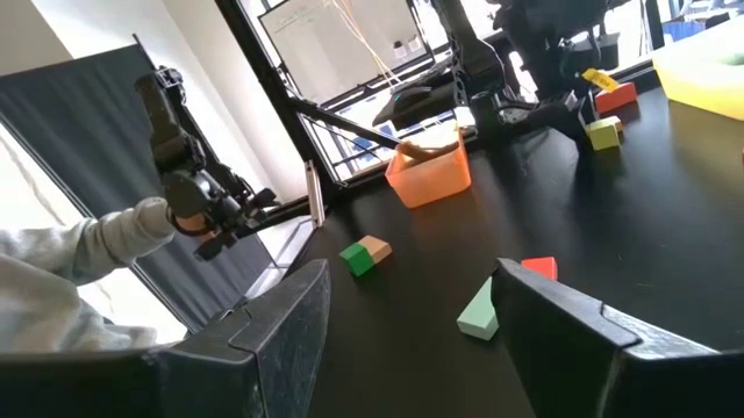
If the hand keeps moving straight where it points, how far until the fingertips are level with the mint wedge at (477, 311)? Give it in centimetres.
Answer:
18.0 centimetres
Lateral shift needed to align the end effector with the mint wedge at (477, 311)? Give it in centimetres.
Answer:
right by 7.3 centimetres
